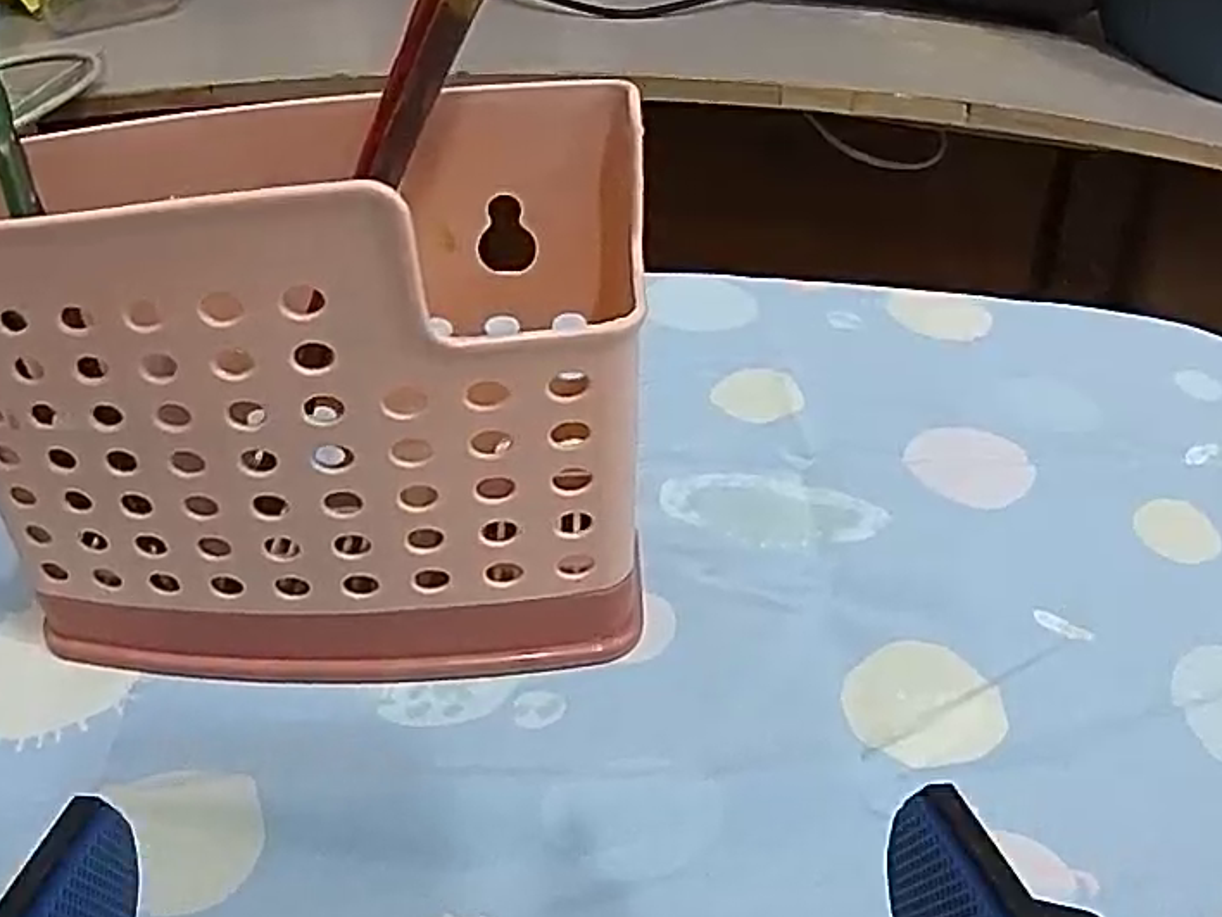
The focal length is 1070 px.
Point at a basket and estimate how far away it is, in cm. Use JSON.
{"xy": [302, 422], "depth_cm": 24.7}
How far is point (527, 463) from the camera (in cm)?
25.9
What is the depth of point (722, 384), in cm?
39.8
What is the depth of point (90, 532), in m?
0.284
